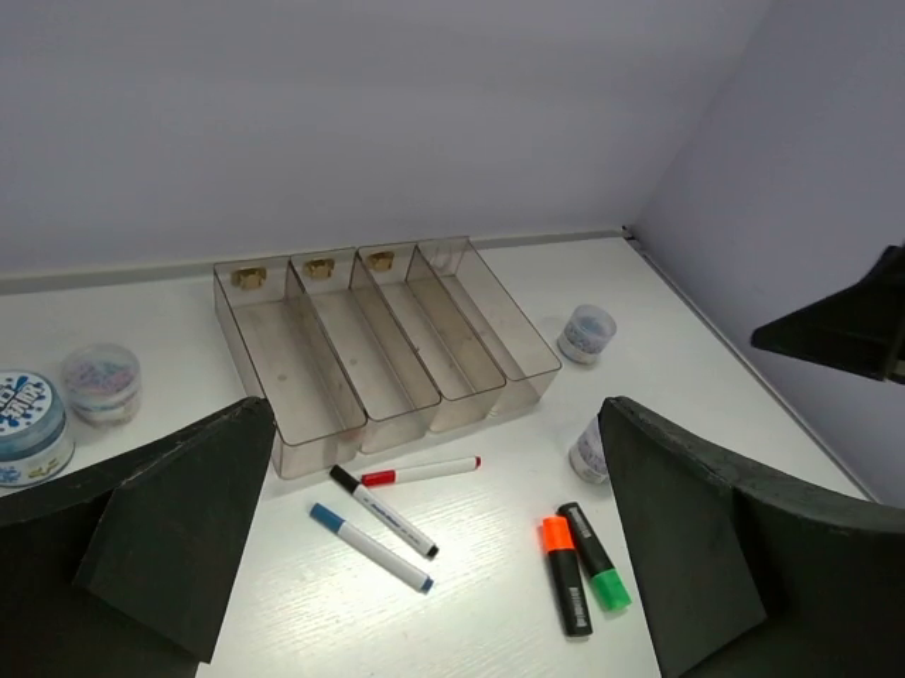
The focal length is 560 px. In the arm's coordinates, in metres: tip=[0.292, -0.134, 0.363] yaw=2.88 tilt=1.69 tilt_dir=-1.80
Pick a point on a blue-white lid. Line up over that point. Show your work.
Blue-white lid: pixel (33, 413)
Going straight down, the gripper lands: below the image
Error right in the image ≈ -0.238 m
Error up in the image ≈ 0.159 m
Image right, in the arm's axes = (cos(yaw), sin(yaw)) = (cos(2.88), sin(2.88)) = (-0.966, 0.259)
Image up, in the arm's axes = (-sin(yaw), cos(yaw)) = (-0.259, -0.966)
Move = error right × image right + error up × image up = -0.238 × (-0.966, 0.259) + 0.159 × (-0.259, -0.966) = (0.189, -0.215) m
Goal = tip + move = (0.292, -0.134) + (0.189, -0.215) = (0.481, -0.349) m
Length of the move = √(0.189² + (-0.215)²) = 0.286 m
Lined up to begin with (within 0.02 m)? 0.286 ≥ 0.02, so no
